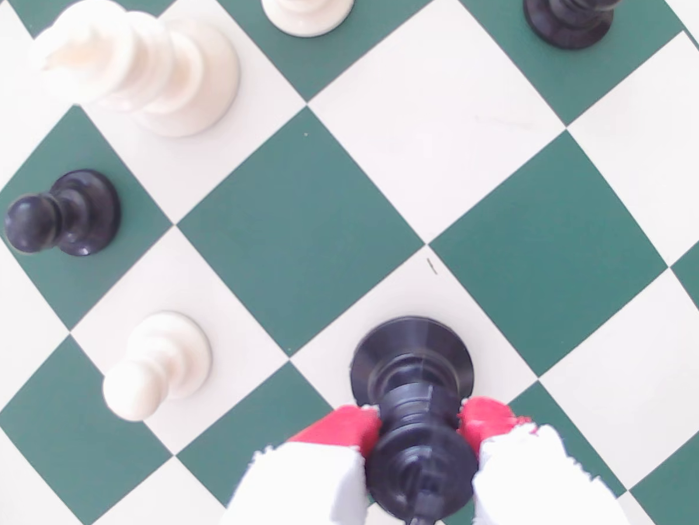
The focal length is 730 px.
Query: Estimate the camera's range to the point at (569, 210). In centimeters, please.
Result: 13.6 cm.
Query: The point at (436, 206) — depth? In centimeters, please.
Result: I'd estimate 13.8 cm.
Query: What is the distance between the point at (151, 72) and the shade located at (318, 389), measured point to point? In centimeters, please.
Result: I don't see any shade in this image.
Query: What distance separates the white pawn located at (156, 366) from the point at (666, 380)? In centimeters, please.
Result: Looks like 10.4 cm.
